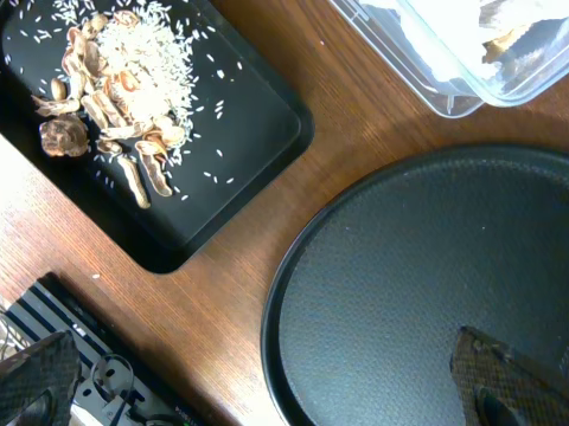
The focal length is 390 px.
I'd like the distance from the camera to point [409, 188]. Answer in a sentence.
Point [409, 188] sits 32.8 cm from the camera.
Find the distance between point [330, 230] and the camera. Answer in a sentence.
From where the picture was taken, point [330, 230] is about 34.0 cm away.
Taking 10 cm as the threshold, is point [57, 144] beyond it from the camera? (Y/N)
Y.
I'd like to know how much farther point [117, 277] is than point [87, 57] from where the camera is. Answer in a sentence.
Point [117, 277] is more remote from the camera than point [87, 57] by 5.3 cm.
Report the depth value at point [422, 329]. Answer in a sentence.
The camera's distance to point [422, 329] comes out to 36.0 cm.
